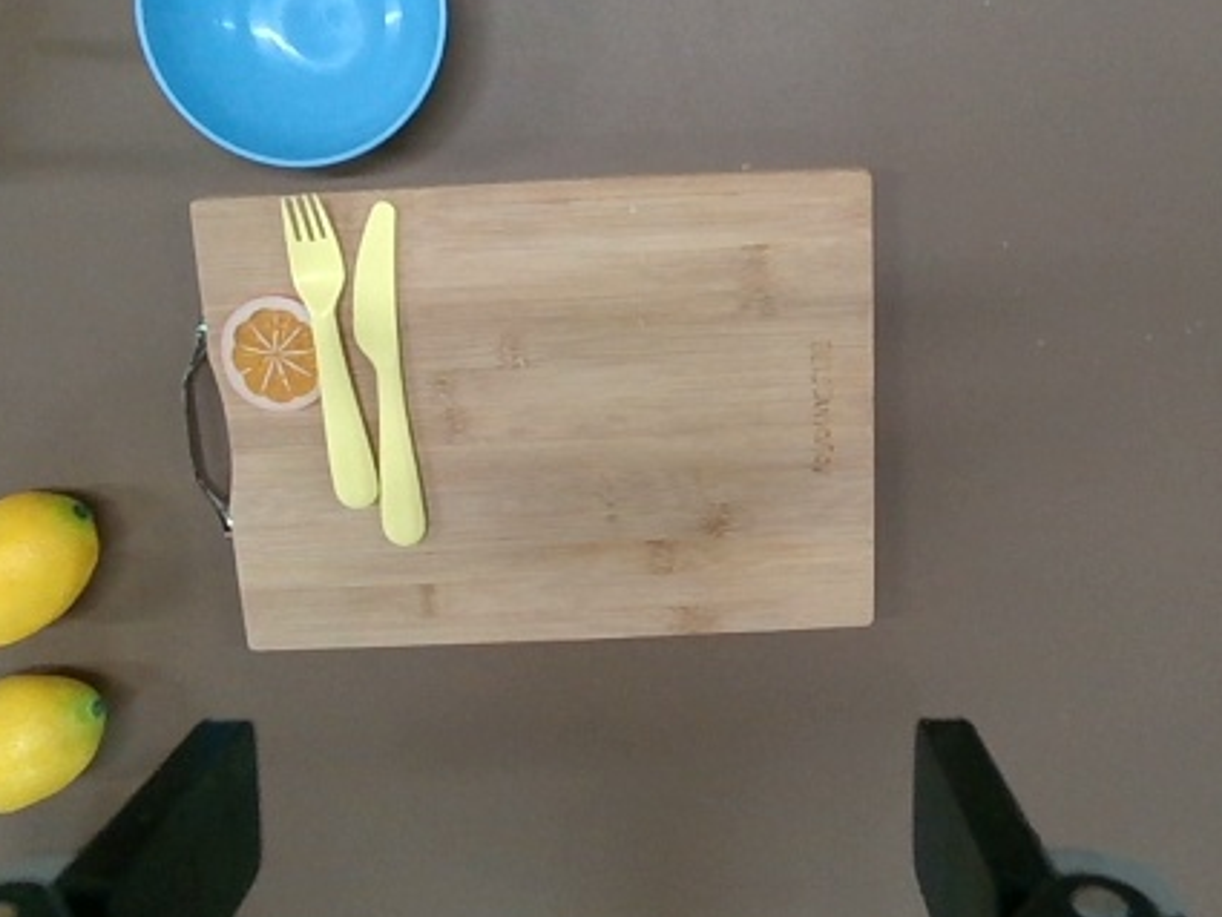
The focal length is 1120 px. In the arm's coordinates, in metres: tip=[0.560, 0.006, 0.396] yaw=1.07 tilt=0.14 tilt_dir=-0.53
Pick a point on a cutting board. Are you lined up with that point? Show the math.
Cutting board: pixel (556, 406)
Going straight down, the gripper lands at: (641, 267)
Error right in the image ~ -0.043 m
Error up in the image ~ -0.069 m
Image right, in the arm's axes = (cos(yaw), sin(yaw)) = (cos(1.07), sin(1.07)) = (0.480, 0.877)
Image up, in the arm's axes = (-sin(yaw), cos(yaw)) = (-0.877, 0.480)
Move = error right * image right + error up * image up = -0.043 * (0.480, 0.877) + (-0.069) * (-0.877, 0.480) = (0.040, -0.071) m
Goal = tip + move = (0.560, 0.006) + (0.040, -0.071) = (0.600, -0.065) m
Length of the move = sqrt(0.040**2 + (-0.071)**2) = 0.081 m
Lined up (within 0.02 m)? 0.081 >= 0.02, so no
